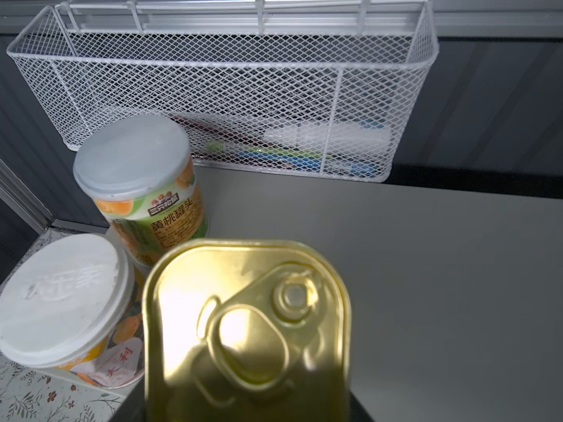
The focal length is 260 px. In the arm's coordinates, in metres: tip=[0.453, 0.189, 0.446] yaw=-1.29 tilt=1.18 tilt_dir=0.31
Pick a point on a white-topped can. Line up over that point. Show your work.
White-topped can: at (69, 302)
Going straight down, the gripper lands at: (250, 415)
Error right in the picture ≈ -0.082 m
Error up in the picture ≈ 0.035 m
Picture right, in the arm's axes = (cos(yaw), sin(yaw)) = (cos(-1.29), sin(-1.29)) = (0.277, -0.961)
Picture up, in the arm's axes = (-sin(yaw), cos(yaw)) = (0.961, 0.277)
Move = error right * picture right + error up * picture up = -0.082 * (0.277, -0.961) + 0.035 * (0.961, 0.277) = (0.011, 0.088) m
Goal = tip + move = (0.453, 0.189) + (0.011, 0.088) = (0.464, 0.277) m
Distance to move = sqrt(0.011^2 + 0.088^2) = 0.089 m
Lined up already (within 0.02 m)? 0.089 >= 0.02, so no
